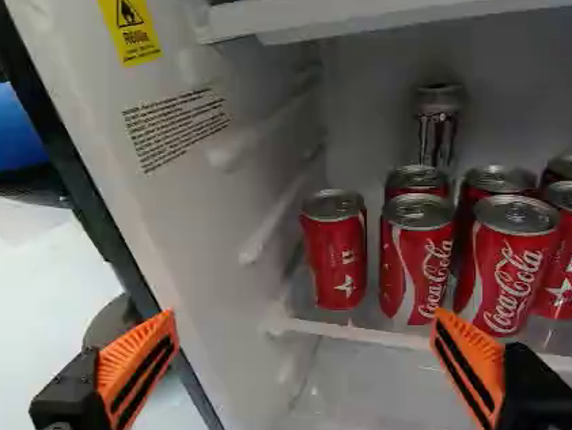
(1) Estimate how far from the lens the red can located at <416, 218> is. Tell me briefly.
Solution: Looking through the camera, the red can located at <416, 218> is about 24.0 centimetres away.
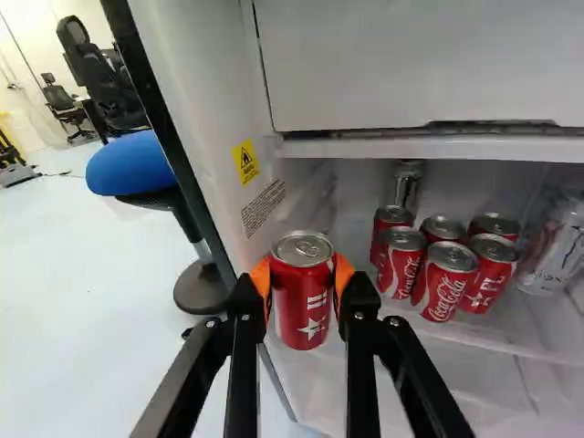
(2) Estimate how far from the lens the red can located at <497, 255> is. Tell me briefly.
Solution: Looking through the camera, the red can located at <497, 255> is about 25.6 centimetres away.
